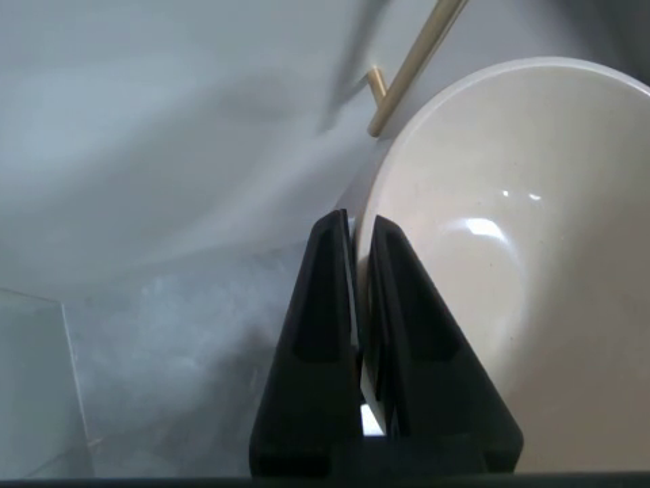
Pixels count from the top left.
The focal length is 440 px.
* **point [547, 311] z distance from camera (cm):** 18.1
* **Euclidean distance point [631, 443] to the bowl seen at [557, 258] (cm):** 7.1
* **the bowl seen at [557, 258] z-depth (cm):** 18.1
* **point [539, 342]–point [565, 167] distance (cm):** 7.0
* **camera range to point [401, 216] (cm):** 15.8
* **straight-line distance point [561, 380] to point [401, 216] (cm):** 9.2
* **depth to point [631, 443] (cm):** 15.3
